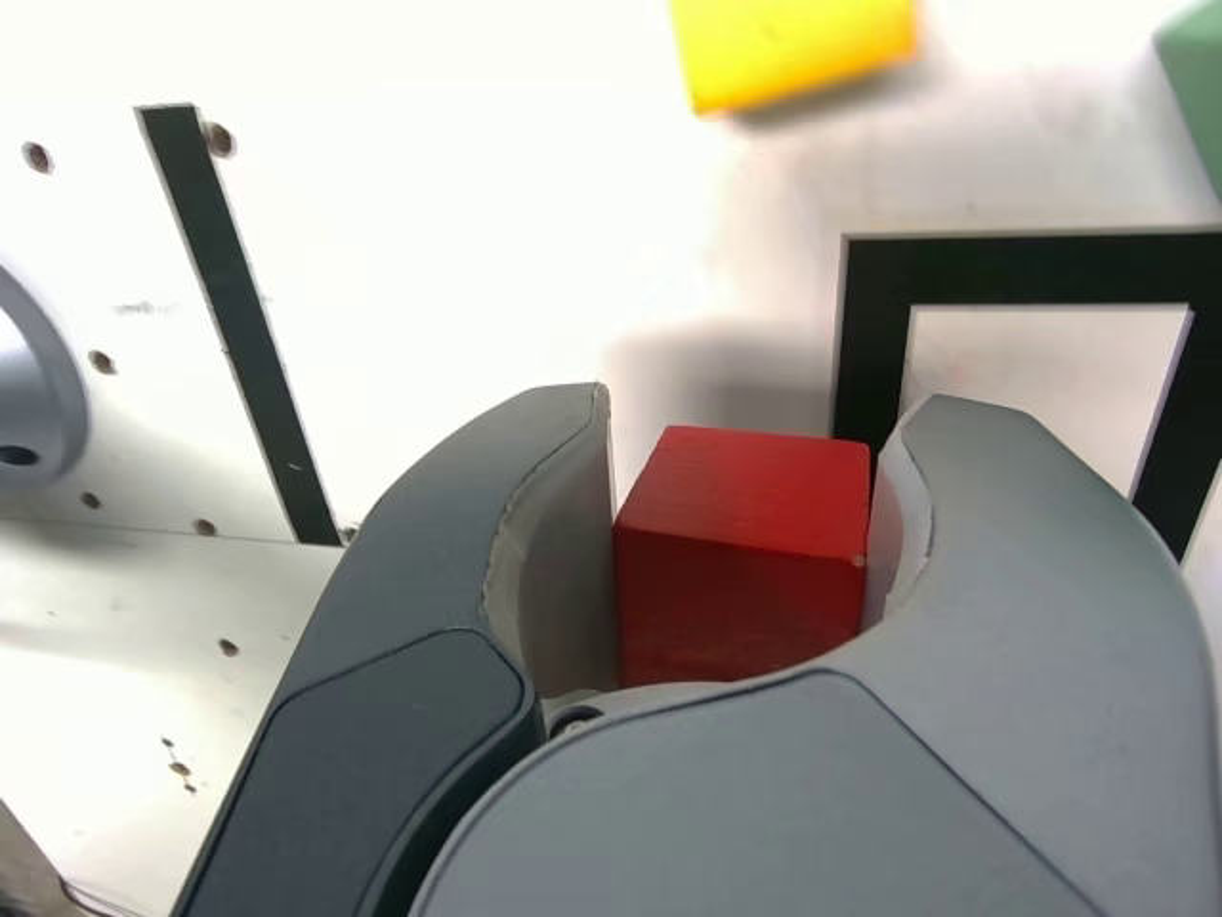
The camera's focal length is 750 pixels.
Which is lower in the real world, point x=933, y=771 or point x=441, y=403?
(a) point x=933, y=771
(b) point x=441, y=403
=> b
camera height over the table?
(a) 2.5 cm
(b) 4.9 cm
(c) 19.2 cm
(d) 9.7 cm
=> c
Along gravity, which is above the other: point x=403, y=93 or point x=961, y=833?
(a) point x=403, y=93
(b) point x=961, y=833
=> b
